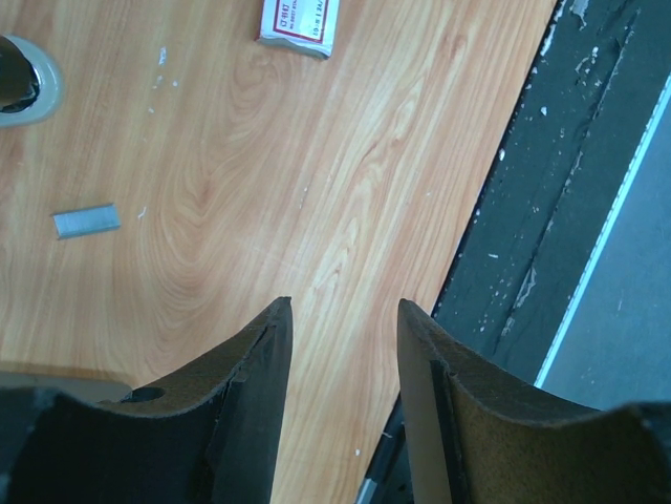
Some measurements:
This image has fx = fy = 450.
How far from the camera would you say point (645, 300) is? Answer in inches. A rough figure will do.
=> About 15 in
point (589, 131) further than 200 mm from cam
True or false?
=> True
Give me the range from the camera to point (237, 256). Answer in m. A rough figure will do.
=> About 0.27 m
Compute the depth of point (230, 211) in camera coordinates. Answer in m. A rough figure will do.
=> About 0.26 m
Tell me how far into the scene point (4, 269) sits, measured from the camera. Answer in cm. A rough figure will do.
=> About 23 cm
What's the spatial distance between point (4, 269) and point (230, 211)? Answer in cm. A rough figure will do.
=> About 11 cm
